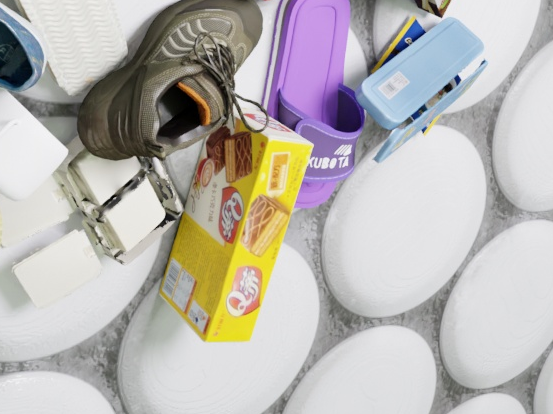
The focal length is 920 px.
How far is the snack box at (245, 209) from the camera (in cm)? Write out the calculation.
Edges: (272, 118), (200, 338)
True span ≈ 24.7 cm
Span in pixels = √((272 − 200)² + (338 − 118)²) = 231 px
Depth = focal length × true span ÷ span in pixels = 920 × 24.7 ÷ 231 = 98.4 cm
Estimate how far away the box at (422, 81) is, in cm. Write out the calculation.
Edges: (458, 20), (376, 161)
True span ≈ 18.6 cm
Span in pixels = √((458 − 376)² + (161 − 20)²) = 163 px
Depth = focal length × true span ÷ span in pixels = 920 × 18.6 ÷ 163 = 105.0 cm
